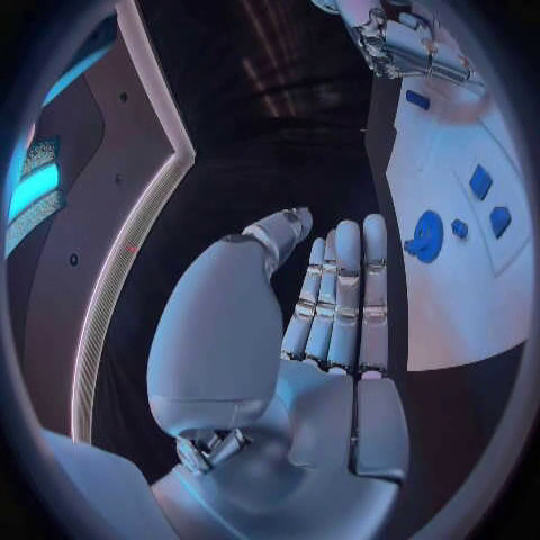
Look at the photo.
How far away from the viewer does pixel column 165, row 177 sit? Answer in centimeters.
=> I'd say 110.1 cm.
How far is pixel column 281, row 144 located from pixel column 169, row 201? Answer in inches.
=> I get 41.7 in.
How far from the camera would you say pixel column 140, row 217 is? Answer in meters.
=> Roughly 0.946 m.
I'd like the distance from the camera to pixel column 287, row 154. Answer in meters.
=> About 1.034 m.
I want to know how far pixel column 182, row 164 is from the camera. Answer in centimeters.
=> It's 121.8 cm away.
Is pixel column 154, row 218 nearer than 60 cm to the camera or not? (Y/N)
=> N
